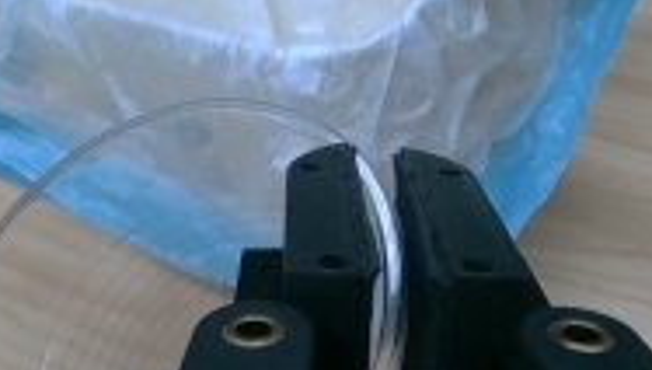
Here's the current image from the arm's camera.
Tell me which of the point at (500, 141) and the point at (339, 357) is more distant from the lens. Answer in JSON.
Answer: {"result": "point at (500, 141)"}
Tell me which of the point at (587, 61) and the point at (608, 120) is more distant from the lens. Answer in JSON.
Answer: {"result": "point at (608, 120)"}
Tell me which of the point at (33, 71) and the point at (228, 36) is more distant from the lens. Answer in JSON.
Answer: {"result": "point at (33, 71)"}
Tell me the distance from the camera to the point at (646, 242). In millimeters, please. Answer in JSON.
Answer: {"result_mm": 303}
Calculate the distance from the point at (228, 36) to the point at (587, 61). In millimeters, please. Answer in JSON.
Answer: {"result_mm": 141}
